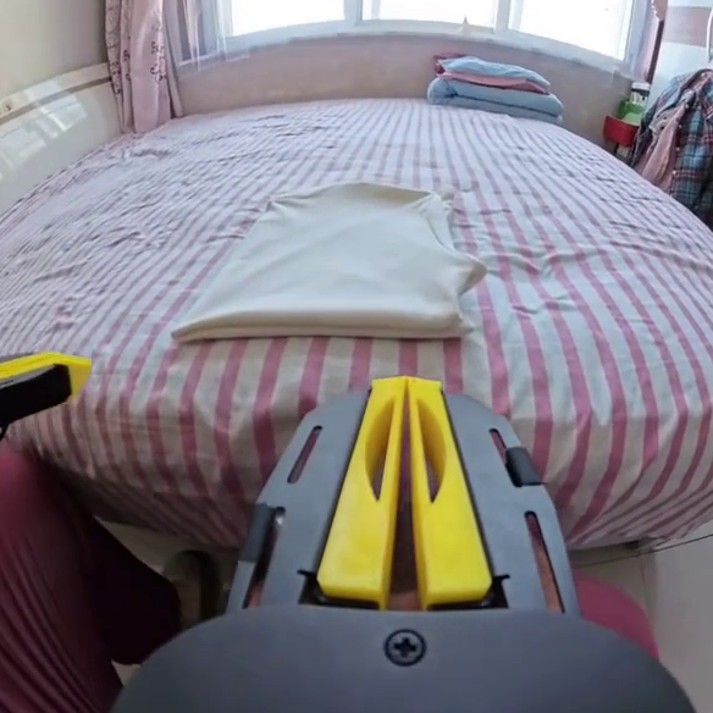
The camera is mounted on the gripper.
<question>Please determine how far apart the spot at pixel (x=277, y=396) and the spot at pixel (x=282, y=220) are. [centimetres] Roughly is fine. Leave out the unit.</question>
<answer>33</answer>
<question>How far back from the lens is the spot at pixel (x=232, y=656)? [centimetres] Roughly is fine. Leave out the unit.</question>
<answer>4</answer>
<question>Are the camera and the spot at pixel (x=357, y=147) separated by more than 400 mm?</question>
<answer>Yes.</answer>
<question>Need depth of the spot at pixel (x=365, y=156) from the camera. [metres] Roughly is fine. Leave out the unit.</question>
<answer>0.81</answer>
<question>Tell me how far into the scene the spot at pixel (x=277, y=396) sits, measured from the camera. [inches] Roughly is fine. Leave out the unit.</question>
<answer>12</answer>
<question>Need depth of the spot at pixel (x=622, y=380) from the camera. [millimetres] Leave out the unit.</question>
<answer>277</answer>
